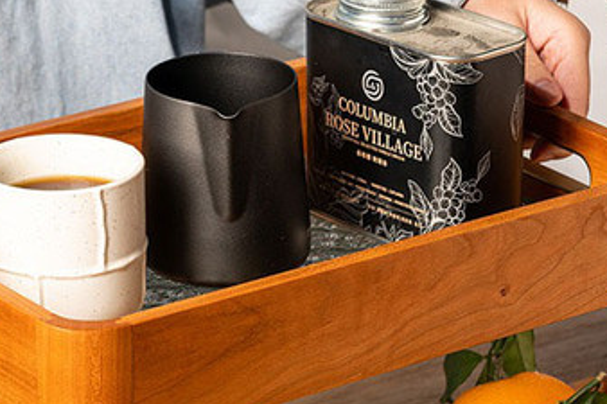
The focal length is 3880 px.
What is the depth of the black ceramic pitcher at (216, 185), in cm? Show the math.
Edge pixels: (222, 53), (222, 288)
Real span: about 11.2 cm
Span in pixels = 288 - 53 = 235 px
Depth = focal length * real span / span in pixels = 3880 * 11.2 / 235 = 184.9 cm
